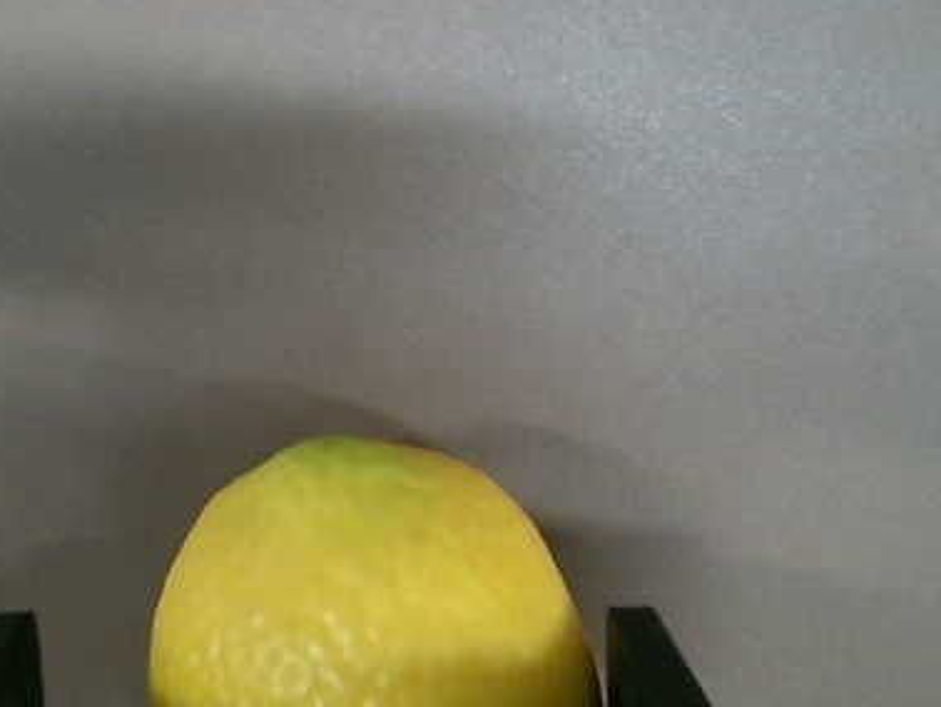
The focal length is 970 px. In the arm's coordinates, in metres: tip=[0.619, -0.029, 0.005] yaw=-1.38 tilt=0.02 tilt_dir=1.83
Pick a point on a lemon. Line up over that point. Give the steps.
Lemon: pixel (374, 680)
Going straight down, the gripper lands at: (325, 623)
Gap right in the picture ≈ 0.010 m
Gap up in the picture ≈ 0.015 m, after correcting for the viewing angle (in raw pixels, the point is below the landing spot)
Picture right, in the arm's axes = (cos(yaw), sin(yaw)) = (cos(-1.38), sin(-1.38)) = (0.190, -0.982)
Picture up, in the arm's axes = (-sin(yaw), cos(yaw)) = (0.982, 0.190)
Move = gap right × picture right + gap up × picture up = 0.010 × (0.190, -0.982) + 0.015 × (0.982, 0.190) = (0.017, -0.007) m
Goal = tip + move = (0.619, -0.029) + (0.017, -0.007) = (0.636, -0.036) m
Distance to move = √(0.017² + (-0.007)²) = 0.018 m
Lined up to begin with (within 0.02 m)? 0.018 < 0.02, so yes
